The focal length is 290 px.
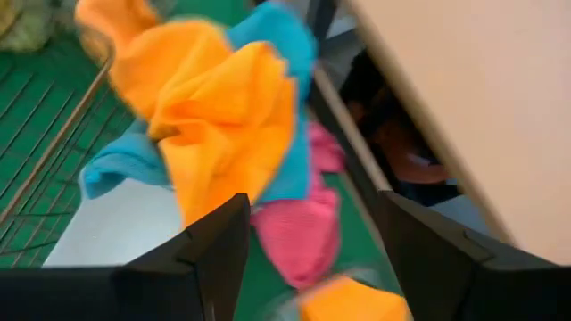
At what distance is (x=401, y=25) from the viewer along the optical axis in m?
0.369

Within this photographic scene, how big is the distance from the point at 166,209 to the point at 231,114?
0.100 m

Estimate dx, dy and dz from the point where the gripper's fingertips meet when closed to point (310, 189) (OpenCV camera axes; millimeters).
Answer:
(13, 7, 152)

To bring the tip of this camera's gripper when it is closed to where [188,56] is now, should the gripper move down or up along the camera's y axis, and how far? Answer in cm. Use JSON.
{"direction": "up", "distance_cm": 11.2}

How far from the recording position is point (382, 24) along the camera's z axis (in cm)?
36.7

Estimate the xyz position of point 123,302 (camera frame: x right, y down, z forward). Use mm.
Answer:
(-20, 18, 36)

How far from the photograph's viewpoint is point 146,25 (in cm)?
28.5

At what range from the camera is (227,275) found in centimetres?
7.7

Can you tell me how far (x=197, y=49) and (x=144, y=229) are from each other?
164 millimetres

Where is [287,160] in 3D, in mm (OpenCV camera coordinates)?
(3, 0, 265)

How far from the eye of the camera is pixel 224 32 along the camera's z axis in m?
0.323

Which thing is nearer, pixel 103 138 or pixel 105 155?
pixel 105 155

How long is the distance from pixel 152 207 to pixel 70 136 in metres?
0.148

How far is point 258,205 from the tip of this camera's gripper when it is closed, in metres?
0.156

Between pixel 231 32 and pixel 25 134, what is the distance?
25.1 centimetres

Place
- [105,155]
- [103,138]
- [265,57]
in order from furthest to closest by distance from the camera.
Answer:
[103,138], [265,57], [105,155]

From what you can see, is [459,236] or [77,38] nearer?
[459,236]

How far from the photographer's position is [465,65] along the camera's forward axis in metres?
0.363

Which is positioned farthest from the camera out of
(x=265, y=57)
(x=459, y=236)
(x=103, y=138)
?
(x=103, y=138)

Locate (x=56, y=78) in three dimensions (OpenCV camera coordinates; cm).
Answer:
(-26.2, -9.4, 33.0)

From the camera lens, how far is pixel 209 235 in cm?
7.1

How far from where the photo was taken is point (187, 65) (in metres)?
0.249

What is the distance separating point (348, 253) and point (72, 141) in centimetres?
32.3

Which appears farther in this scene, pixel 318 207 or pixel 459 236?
pixel 318 207

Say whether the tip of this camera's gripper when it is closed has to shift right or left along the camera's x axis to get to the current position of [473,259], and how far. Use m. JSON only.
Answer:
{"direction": "right", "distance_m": 0.029}

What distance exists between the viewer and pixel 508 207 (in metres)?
0.319

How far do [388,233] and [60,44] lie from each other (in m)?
0.420
